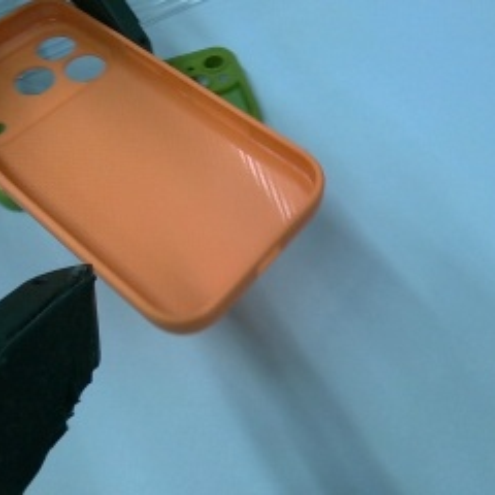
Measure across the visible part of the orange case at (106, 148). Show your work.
Actual size ≈ 7.6 cm
Endpoints: (42, 223), (175, 71)
Apparent size = √((175 − 42)² + (223 − 71)²) = 202 px
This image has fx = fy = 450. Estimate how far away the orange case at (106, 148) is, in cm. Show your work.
Depth = focal length × actual size / apparent size = 450 × 7.6 / 202 = 16.9 cm
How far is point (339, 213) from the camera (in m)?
0.228
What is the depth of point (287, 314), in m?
0.204
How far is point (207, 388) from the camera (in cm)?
19.0
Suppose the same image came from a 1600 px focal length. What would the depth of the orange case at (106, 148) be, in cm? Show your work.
Depth = focal length × actual size / apparent size = 1600 × 7.6 / 202 = 60.2 cm
